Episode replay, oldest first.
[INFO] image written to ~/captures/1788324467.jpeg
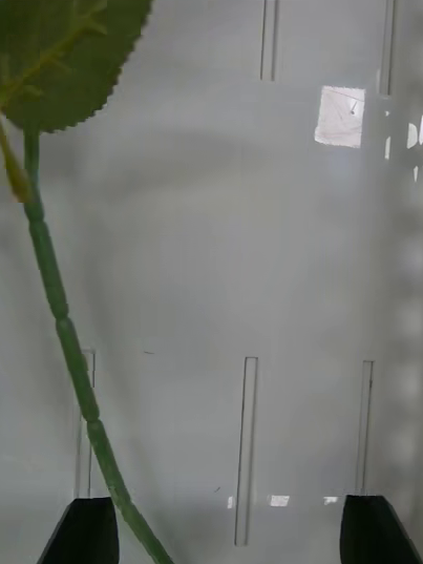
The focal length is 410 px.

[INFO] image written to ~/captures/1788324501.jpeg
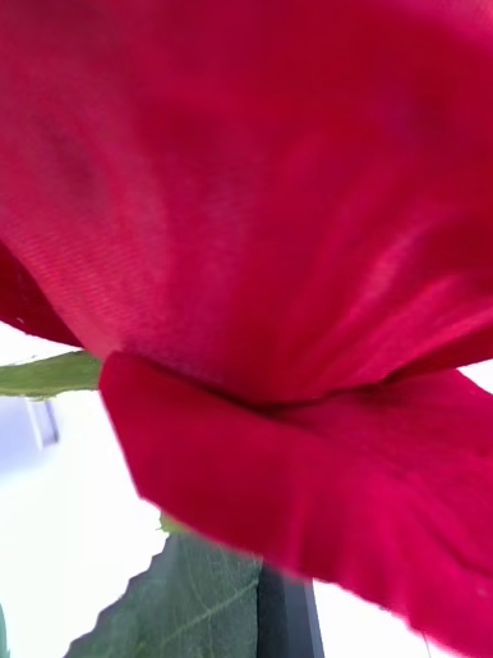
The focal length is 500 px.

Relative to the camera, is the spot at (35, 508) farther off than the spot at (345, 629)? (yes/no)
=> no
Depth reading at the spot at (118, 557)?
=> approximately 16.5 cm
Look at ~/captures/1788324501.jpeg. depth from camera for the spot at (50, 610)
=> approximately 15.9 cm
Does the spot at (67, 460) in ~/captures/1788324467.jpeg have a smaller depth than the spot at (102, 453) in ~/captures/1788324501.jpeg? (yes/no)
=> yes
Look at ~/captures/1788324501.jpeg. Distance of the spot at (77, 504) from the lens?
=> approximately 16.2 cm
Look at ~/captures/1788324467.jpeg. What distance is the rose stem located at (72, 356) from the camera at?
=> approximately 14.8 cm
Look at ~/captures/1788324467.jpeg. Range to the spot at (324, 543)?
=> approximately 15.5 cm
